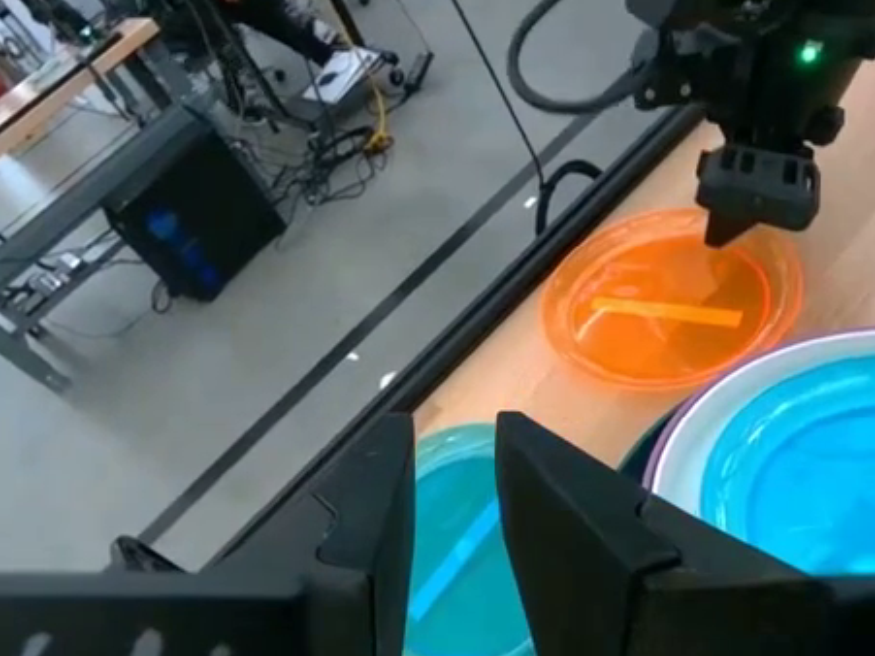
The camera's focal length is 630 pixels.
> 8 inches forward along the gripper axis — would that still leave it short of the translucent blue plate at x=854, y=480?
nope
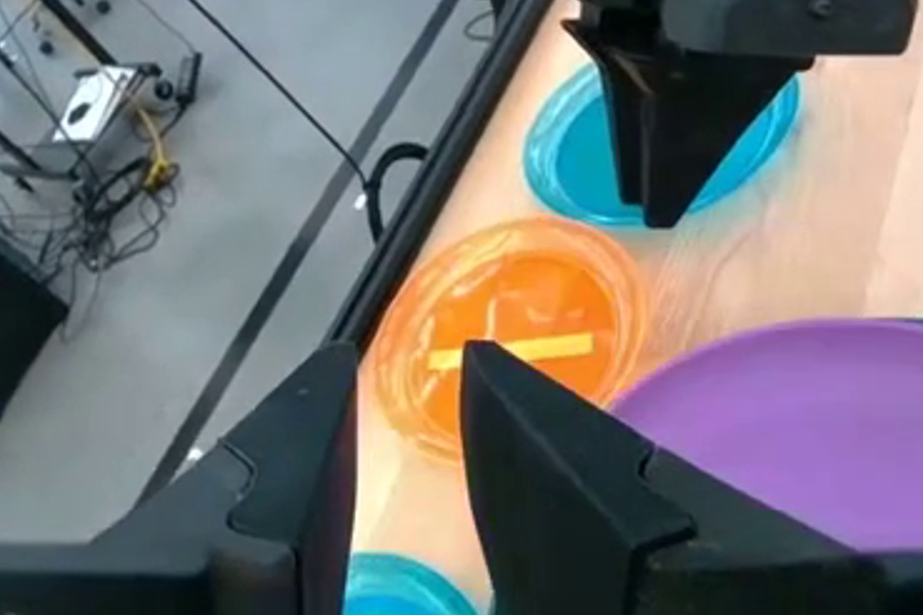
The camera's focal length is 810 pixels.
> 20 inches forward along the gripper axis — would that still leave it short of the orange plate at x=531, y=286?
nope
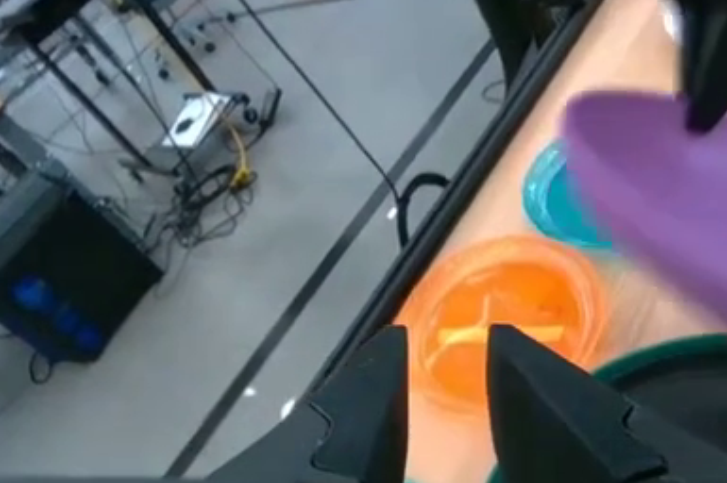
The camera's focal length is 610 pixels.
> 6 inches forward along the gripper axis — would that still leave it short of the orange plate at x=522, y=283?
yep
